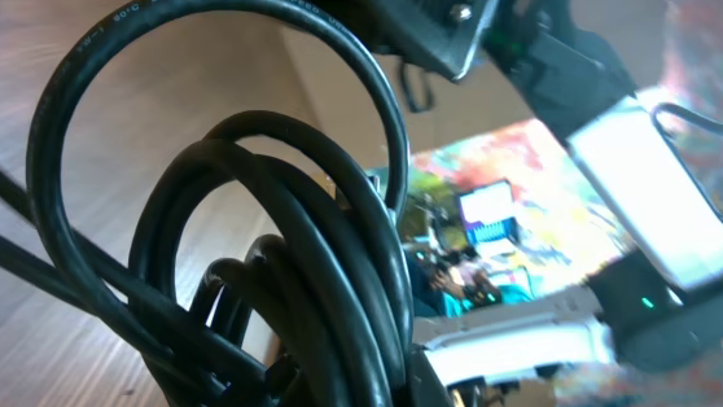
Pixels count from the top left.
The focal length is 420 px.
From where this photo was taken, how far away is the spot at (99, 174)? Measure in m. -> 0.321 metres.
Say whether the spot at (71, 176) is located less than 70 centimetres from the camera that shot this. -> Yes.
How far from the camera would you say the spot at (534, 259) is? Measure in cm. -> 266.5 centimetres.
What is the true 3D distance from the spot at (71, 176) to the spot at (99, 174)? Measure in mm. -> 24 millimetres.
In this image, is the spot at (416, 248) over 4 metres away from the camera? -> No.
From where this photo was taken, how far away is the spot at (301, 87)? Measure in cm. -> 81.2 centimetres.
